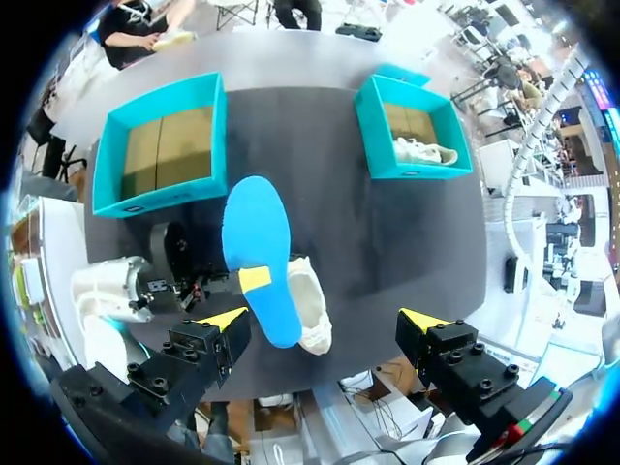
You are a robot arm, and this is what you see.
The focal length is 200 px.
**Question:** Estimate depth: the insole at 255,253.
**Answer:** approximately 9.6 inches

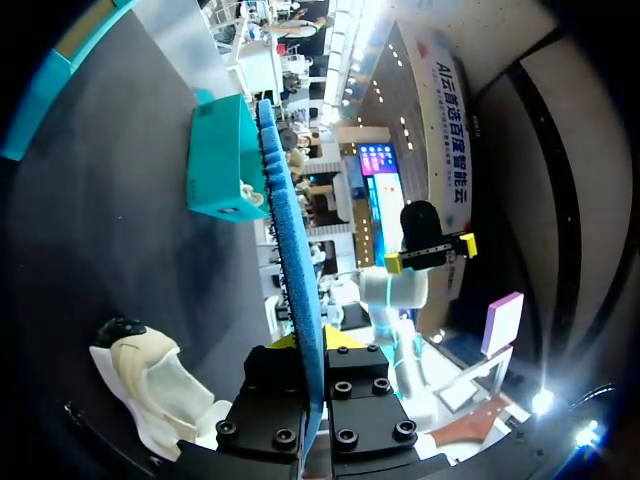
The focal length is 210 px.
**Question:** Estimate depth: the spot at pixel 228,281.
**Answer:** approximately 24.9 inches

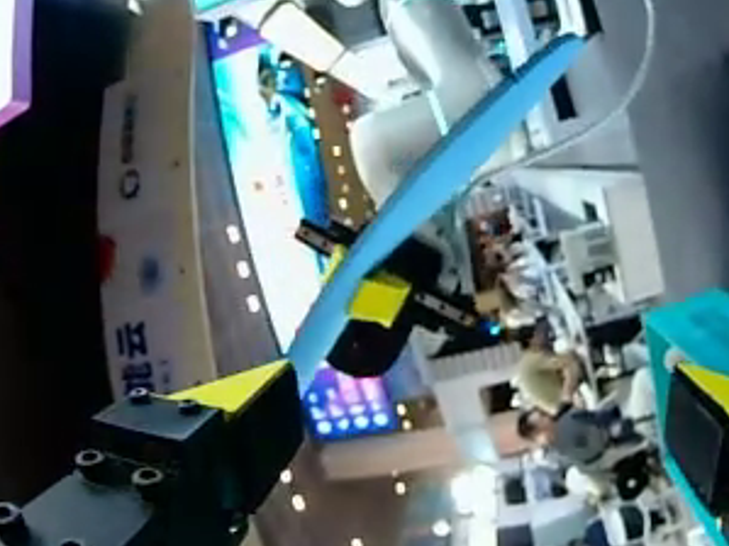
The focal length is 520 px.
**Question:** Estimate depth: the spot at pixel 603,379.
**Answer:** approximately 126.5 inches

